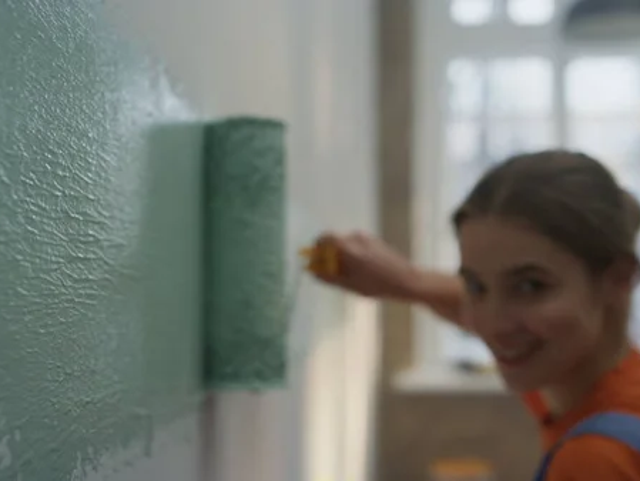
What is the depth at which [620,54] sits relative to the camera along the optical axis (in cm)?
268

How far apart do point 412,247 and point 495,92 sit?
2.12 feet

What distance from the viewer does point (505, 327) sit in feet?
2.55

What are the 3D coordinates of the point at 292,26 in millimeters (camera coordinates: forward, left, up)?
(1058, 36, 281)

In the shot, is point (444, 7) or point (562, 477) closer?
point (562, 477)

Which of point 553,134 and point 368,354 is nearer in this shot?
point 368,354

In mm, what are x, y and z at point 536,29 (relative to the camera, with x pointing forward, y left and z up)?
(2728, -736, 717)

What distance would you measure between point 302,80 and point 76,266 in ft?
2.58

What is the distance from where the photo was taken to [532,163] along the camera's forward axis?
802 mm

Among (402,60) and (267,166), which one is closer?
(267,166)

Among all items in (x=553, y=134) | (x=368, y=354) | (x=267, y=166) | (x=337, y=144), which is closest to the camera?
(x=267, y=166)

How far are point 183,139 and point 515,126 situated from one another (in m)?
2.29

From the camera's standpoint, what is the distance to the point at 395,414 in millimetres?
2485

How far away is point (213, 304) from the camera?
0.63 meters

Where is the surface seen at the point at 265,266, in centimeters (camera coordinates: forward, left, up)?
(64, 4, -2)

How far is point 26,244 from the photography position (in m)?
0.33

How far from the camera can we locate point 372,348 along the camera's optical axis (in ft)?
7.59

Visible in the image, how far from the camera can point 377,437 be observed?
241 cm

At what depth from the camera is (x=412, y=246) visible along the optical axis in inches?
98.8

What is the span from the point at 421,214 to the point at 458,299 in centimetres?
146

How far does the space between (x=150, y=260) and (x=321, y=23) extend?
0.90 metres

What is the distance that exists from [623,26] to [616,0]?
0.08 m

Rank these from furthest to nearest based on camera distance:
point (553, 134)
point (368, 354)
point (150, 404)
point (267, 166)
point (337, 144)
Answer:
point (553, 134) → point (368, 354) → point (337, 144) → point (267, 166) → point (150, 404)
